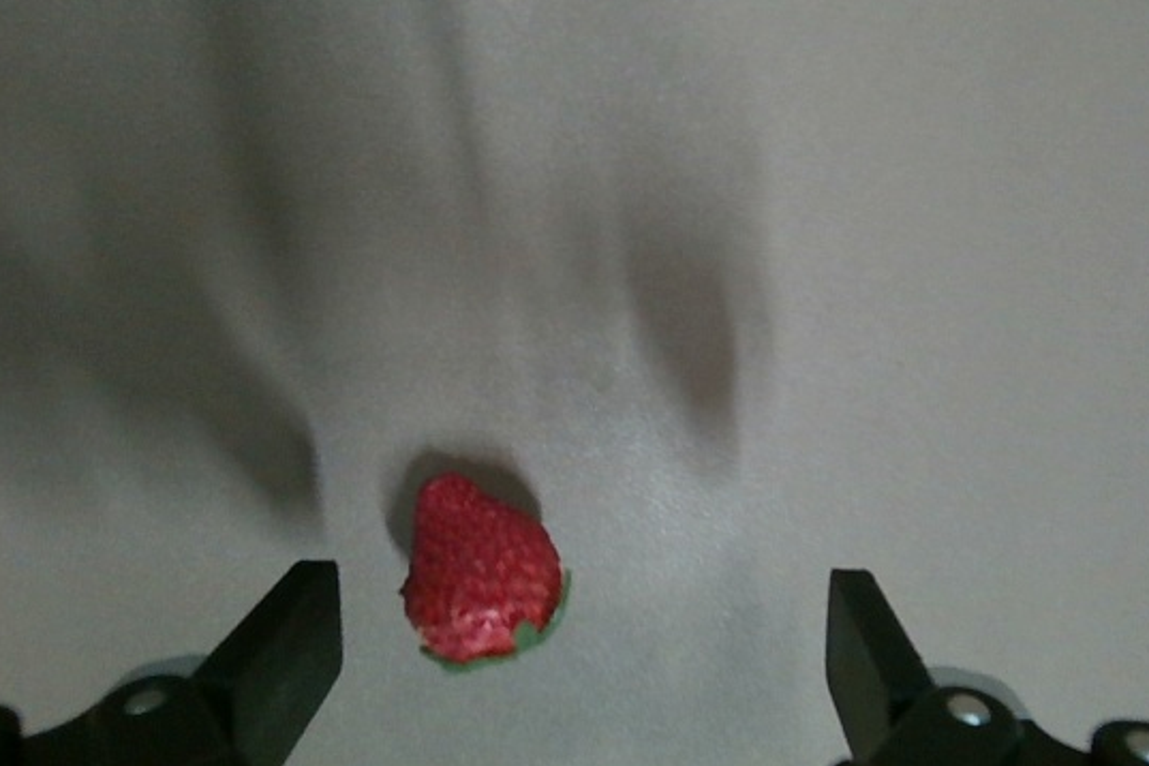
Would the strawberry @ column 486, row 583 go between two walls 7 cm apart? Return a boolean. true
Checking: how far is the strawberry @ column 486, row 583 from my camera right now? ~15.2 cm
